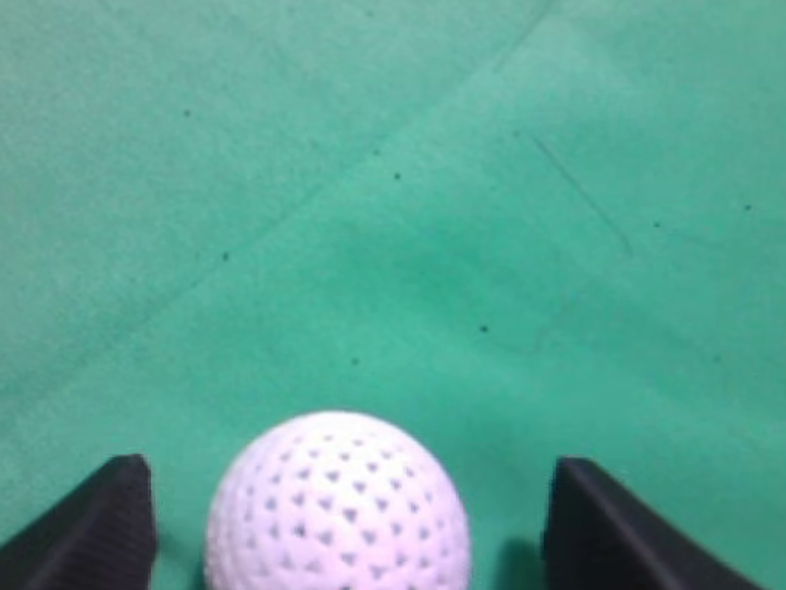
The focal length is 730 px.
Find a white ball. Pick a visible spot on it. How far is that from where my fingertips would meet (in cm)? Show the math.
Where the fingertips would meet: pixel (356, 515), depth ≈ 12.0 cm
White ball: pixel (339, 547), depth ≈ 9.3 cm
Ahead = object depth − fingertip depth = 9.3 − 12.0 = -2.7 cm
Right of the fingertips ≈ -0.3 cm
Down from the fingertips ≈ -0.3 cm
Straight-line distance = √(ahead² + right² + down²) = √((-2.7)² + (-0.3)² + (-0.3)²) = 2.7 cm
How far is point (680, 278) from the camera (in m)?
0.15
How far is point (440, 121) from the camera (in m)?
0.14
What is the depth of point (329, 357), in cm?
13.7
